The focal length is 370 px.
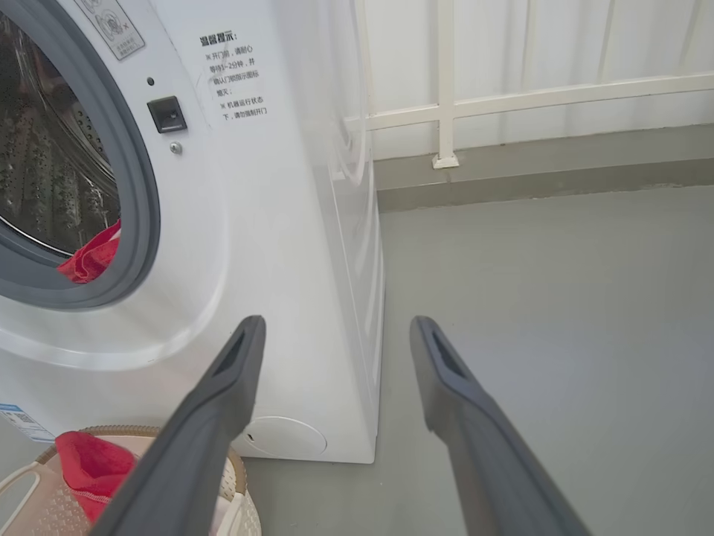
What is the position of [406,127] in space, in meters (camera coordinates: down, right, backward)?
(-0.346, 0.121, -0.912)

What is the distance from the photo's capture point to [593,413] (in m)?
0.479

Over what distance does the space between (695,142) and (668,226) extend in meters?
0.293

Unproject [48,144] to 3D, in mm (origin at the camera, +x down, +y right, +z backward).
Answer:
(-193, -477, -515)

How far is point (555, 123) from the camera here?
3.146ft

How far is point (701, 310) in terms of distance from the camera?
1.925 ft

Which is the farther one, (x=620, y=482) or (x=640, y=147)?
(x=640, y=147)

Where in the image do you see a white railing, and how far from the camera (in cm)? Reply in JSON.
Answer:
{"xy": [445, 83], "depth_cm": 81.0}

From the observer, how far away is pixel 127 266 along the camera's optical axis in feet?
0.984

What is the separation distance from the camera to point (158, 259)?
29.8cm

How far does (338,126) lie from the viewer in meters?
0.301

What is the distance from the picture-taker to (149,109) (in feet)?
0.724

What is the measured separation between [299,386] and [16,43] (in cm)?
60.4

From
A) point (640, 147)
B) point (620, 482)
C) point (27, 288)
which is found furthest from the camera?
point (640, 147)

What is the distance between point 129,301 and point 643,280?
30.57 inches

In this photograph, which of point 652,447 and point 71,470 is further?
point 652,447

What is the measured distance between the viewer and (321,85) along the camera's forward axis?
24.7 cm

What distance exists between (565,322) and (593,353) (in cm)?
6.7
